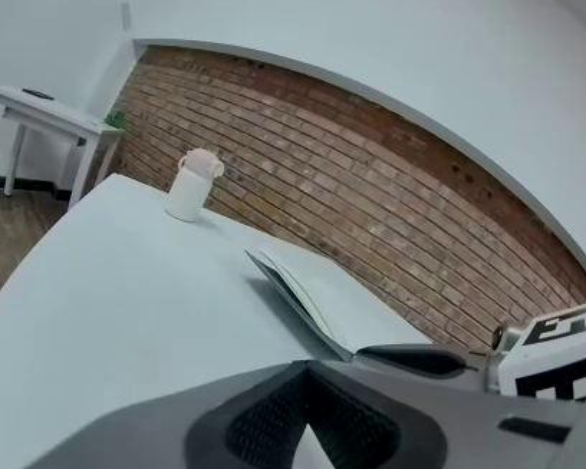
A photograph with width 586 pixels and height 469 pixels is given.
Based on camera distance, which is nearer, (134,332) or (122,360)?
(122,360)

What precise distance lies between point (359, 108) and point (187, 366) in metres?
1.071

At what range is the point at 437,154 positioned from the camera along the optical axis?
795mm

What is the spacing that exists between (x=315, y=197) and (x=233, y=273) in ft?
2.216

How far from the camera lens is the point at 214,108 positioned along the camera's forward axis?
3.537 feet

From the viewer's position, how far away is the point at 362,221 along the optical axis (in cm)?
87.8

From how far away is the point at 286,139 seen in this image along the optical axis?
3.179 ft

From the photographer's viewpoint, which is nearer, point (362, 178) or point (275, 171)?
point (362, 178)

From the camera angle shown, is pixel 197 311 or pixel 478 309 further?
pixel 478 309

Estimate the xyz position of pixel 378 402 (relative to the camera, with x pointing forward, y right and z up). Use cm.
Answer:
(6.1, 3.0, -6.0)

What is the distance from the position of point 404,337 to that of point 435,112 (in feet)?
2.628

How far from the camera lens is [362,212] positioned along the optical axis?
0.878 m

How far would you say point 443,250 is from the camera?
78.8cm

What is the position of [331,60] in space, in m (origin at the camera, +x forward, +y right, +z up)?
(0.778, 0.153, 0.737)

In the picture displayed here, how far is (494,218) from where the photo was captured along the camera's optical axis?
0.725 metres

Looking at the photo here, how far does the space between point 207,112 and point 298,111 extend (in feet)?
1.712

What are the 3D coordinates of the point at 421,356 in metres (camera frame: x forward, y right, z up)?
(0.161, 0.116, -0.110)

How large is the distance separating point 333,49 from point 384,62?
0.222 m

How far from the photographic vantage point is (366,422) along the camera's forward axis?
0.192 ft

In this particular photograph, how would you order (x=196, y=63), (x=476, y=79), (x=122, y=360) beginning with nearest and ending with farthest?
(x=122, y=360)
(x=476, y=79)
(x=196, y=63)

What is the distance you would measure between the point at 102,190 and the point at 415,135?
1.057 meters

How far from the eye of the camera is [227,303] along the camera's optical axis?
0.793 ft

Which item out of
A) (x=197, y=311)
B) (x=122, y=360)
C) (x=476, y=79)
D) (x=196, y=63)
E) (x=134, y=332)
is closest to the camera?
(x=122, y=360)
